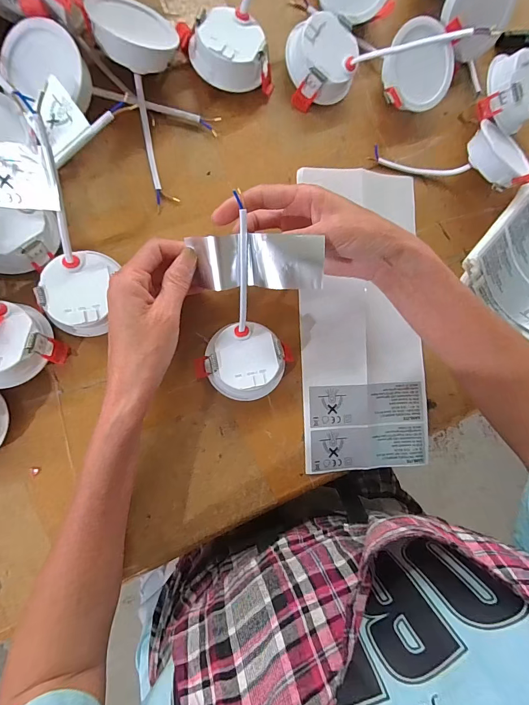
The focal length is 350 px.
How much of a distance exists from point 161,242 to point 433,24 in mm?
321

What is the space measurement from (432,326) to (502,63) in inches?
10.83

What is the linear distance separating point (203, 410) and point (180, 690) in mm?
188

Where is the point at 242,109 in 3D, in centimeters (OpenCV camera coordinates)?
(-2.1, -23.3, 33.5)

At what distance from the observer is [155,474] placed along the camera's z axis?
0.316 meters

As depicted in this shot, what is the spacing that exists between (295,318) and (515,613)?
0.832 feet

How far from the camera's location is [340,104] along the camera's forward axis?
0.355 m

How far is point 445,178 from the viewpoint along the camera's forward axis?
14.51 inches

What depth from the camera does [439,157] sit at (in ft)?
1.220

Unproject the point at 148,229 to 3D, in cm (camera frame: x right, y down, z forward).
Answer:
(-10.7, -11.4, 32.1)

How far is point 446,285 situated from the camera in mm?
281

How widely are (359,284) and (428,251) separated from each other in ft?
0.252

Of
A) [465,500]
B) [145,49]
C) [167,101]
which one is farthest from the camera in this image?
[465,500]

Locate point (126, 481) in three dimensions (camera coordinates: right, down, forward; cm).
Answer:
(-10.7, 10.0, 27.0)

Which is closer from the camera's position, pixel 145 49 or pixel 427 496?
pixel 145 49

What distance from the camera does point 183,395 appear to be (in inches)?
12.72

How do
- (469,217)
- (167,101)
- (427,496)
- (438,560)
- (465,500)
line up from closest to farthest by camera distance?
1. (438,560)
2. (167,101)
3. (469,217)
4. (465,500)
5. (427,496)

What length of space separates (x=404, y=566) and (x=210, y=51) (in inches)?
16.69

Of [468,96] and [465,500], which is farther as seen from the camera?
[465,500]

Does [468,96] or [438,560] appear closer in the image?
[438,560]

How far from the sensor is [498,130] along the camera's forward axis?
1.163 ft

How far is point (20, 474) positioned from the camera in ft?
0.984

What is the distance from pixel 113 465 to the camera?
0.825 feet
